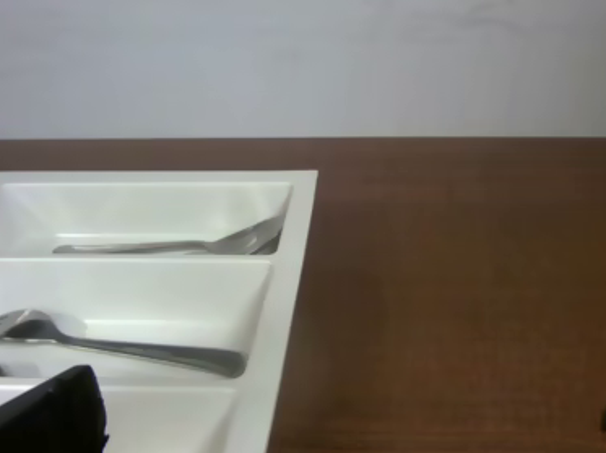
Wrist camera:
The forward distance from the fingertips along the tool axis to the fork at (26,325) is 22.7 cm.
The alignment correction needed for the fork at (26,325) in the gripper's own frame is 23.5 cm to the left and 16.3 cm down.
